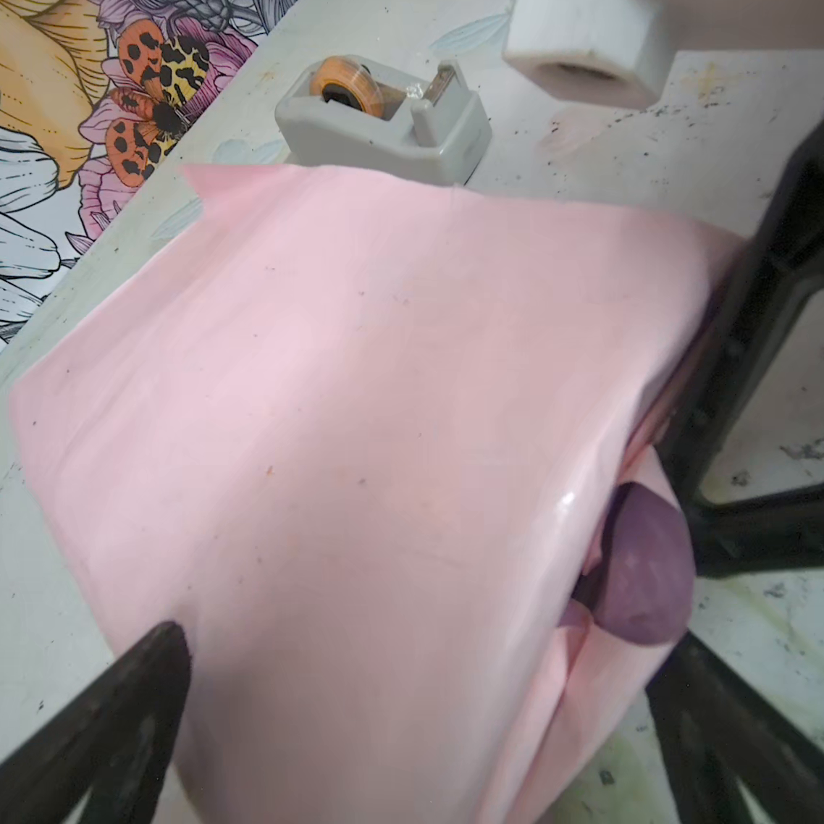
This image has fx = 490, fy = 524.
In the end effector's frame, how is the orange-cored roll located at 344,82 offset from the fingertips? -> 3.6 cm to the left; 10.0 cm up; 23.6 cm forward.
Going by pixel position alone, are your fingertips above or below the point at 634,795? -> Above.
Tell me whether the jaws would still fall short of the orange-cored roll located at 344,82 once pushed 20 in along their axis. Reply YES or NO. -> NO.
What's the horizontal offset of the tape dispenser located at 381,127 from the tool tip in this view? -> 1.7 cm to the left.
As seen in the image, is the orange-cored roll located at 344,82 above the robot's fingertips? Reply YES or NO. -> YES.
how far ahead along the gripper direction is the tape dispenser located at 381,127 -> 22.6 cm.
